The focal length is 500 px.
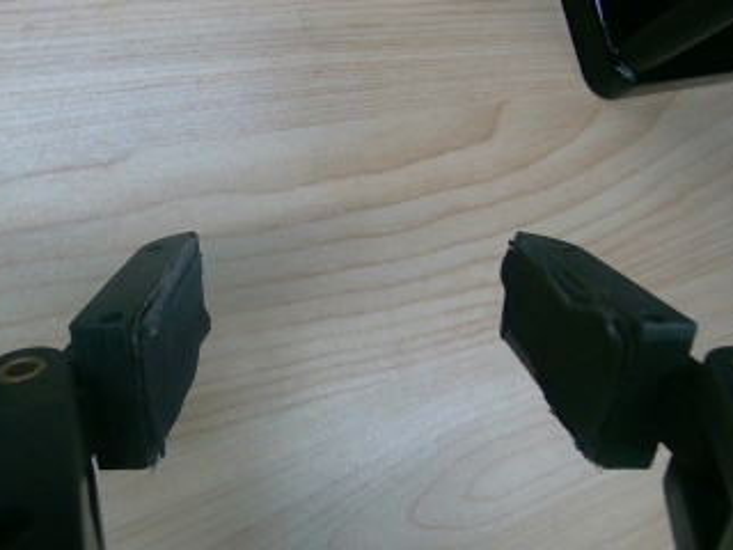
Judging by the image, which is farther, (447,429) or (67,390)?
(447,429)

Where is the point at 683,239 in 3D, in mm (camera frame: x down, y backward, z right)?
(-15, -222, 133)

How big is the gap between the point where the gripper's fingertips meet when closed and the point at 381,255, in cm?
5.7

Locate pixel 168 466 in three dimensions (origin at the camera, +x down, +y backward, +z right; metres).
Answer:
(0.054, -0.135, -0.056)

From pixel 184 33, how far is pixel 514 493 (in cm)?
18.8

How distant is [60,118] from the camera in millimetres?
135

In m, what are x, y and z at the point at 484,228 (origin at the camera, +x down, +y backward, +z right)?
(-0.017, -0.185, 0.042)

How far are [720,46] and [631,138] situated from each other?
0.060 metres

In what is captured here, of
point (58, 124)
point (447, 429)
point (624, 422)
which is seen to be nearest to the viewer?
point (624, 422)

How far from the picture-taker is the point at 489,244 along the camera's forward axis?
7.27 inches

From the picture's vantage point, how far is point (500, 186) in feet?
0.623

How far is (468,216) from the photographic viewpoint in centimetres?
18.3

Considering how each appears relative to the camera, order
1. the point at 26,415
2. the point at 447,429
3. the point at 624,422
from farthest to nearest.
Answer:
1. the point at 447,429
2. the point at 624,422
3. the point at 26,415

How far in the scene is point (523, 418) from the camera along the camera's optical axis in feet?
0.593

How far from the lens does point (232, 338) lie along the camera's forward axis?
14.6cm

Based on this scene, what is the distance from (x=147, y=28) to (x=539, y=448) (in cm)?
19.2

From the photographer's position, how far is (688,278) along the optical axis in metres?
0.220

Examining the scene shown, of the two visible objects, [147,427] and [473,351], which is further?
[473,351]

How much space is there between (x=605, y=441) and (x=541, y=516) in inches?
4.61

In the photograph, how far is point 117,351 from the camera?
68 mm

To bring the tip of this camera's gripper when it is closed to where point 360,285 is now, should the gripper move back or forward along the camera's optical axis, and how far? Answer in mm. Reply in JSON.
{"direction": "forward", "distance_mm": 52}

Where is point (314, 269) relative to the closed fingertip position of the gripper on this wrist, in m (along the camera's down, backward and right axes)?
(-0.004, -0.046, -0.016)

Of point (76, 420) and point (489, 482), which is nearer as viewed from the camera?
point (76, 420)

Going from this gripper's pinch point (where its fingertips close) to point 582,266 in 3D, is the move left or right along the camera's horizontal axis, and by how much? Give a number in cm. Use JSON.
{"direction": "right", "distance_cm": 3.9}

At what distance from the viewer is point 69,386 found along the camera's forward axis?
2.49 inches

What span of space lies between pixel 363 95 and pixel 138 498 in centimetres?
14.5
